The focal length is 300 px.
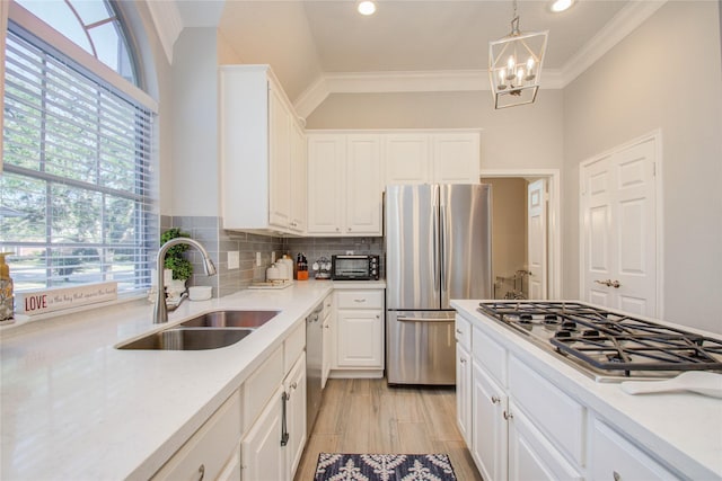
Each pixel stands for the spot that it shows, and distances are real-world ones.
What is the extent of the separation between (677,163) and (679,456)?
230cm

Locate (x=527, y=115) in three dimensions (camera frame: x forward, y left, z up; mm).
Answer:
(3168, -1779, 1338)

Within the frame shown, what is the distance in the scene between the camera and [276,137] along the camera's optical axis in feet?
6.86

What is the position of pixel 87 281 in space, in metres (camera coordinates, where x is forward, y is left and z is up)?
(1.39, 1.29, -0.19)

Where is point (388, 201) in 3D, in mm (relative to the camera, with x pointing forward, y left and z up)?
(2527, -236, 337)

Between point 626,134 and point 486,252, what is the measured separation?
1.42 m

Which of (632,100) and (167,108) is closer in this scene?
(167,108)

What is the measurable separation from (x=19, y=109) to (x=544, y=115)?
155 inches

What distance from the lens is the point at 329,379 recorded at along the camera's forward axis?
2.70 meters

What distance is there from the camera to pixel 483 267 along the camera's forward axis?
2.47 m

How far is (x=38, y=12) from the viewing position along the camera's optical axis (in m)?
1.22

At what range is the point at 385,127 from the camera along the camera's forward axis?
325cm

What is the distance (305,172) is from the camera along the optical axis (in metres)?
2.95

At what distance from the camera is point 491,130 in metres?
3.19

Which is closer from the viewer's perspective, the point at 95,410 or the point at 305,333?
the point at 95,410

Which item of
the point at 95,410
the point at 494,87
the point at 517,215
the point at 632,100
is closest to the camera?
the point at 95,410

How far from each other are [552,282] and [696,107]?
6.01 feet

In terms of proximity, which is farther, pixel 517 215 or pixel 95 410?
pixel 517 215

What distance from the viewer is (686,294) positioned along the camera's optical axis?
1.86 meters

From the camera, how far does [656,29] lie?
2.10 metres

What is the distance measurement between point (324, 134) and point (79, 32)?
1828mm

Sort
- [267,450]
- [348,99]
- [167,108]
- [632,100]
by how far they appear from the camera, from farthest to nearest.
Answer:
[348,99]
[632,100]
[167,108]
[267,450]

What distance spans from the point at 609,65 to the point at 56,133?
3.78 meters
